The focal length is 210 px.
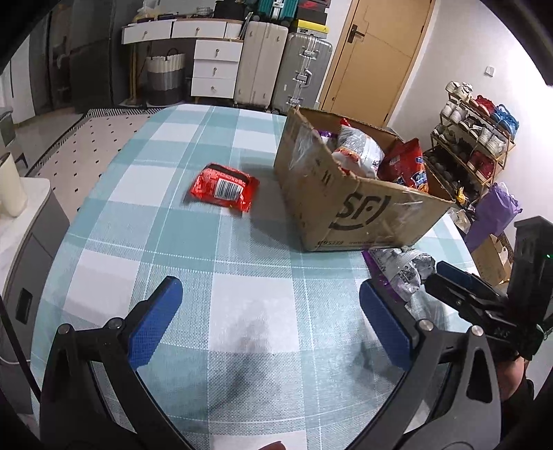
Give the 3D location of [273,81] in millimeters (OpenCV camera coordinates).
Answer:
(18, -1164, 1557)

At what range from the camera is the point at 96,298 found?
15.1 centimetres

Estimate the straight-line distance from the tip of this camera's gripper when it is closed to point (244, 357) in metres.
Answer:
0.099

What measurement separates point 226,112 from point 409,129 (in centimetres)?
256.4

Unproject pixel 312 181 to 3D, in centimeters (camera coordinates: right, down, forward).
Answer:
(4.5, -3.9, 22.6)

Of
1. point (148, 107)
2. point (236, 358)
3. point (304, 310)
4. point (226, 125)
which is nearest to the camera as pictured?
point (236, 358)

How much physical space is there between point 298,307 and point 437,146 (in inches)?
87.88

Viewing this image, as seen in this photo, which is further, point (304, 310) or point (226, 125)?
point (226, 125)

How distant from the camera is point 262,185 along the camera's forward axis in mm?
323

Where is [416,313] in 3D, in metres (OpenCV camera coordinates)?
(0.201, 0.134, 0.222)

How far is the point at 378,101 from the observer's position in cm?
217.7

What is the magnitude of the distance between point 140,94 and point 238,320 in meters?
2.335

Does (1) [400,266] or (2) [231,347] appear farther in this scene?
(1) [400,266]

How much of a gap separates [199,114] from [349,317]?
1.689ft

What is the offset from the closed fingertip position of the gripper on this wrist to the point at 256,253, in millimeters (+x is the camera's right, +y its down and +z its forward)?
(-17, 6, 111)

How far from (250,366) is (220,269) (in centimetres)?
10.5

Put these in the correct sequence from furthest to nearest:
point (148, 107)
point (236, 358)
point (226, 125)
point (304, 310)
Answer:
point (148, 107), point (226, 125), point (304, 310), point (236, 358)

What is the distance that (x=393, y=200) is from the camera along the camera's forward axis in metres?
0.198

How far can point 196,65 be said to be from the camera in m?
1.374

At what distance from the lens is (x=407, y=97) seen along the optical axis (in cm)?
202.8

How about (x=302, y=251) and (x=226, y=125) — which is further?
(x=226, y=125)

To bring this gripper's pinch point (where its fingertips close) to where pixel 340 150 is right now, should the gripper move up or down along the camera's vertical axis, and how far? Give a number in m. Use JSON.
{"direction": "up", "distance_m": 0.113}

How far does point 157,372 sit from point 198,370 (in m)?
0.038

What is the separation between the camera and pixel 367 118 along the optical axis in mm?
2376

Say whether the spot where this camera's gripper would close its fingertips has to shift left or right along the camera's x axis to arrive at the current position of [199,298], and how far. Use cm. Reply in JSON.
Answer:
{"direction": "left", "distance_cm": 7.0}

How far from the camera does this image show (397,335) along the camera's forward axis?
64 mm

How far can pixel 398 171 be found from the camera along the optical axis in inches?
10.01
